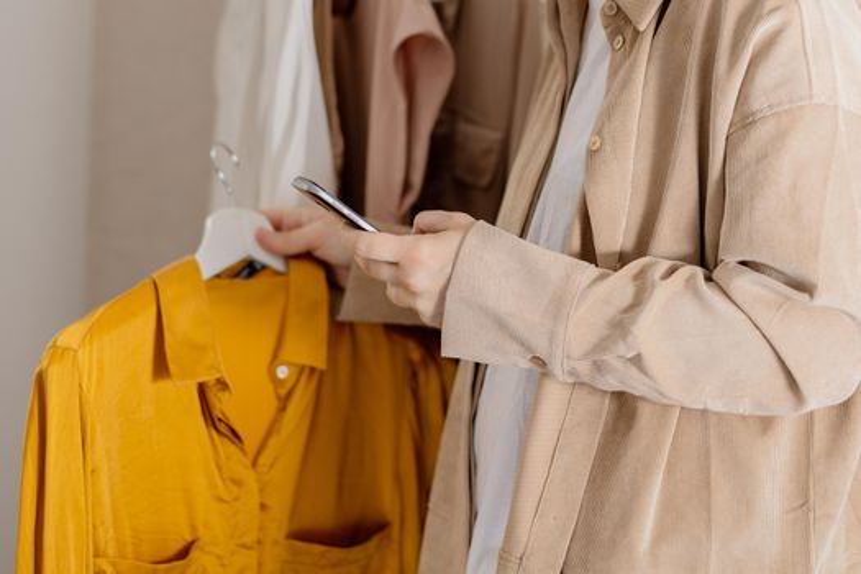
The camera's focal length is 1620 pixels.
| true width of the shirt cuff located at column 510, row 300 | 0.11 meters |
| closer to viewer the white clothes hanger located at column 232, row 230 vs the smartphone located at column 332, row 204 | the smartphone |
